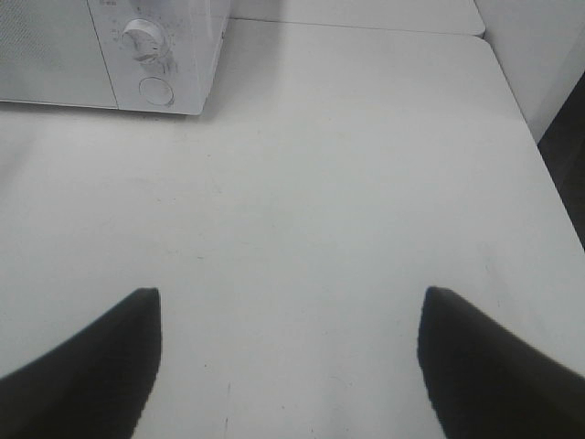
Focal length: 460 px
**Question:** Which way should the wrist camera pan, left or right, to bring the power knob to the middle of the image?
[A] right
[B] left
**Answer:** B

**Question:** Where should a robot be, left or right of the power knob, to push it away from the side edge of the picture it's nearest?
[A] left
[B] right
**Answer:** A

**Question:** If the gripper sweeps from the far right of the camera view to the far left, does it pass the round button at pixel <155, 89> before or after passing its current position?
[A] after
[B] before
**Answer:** A

